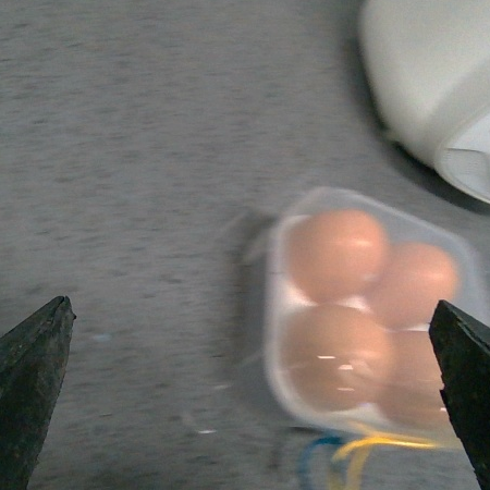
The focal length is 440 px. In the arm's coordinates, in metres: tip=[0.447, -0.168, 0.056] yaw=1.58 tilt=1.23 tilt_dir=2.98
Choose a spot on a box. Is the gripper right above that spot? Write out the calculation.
Box: pixel (370, 315)
Where the gripper would land: (133, 404)
Error right in the picture ≈ 0.079 m
Error up in the picture ≈ 0.035 m
Picture right, in the arm's axes = (cos(yaw), sin(yaw)) = (cos(1.58), sin(1.58)) = (-0.009, 1.000)
Picture up, in the arm's axes = (-sin(yaw), cos(yaw)) = (-1.000, -0.009)
Move = error right × picture right + error up × picture up = 0.079 × (-0.009, 1.000) + 0.035 × (-1.000, -0.009) = (-0.036, 0.079) m
New position = tip + move = (0.447, -0.168) + (-0.036, 0.079) = (0.411, -0.089) m
Length of the move = √((-0.036)² + 0.079²) = 0.087 m
Lined up (within 0.02 m)? 0.087 ≥ 0.02, so no
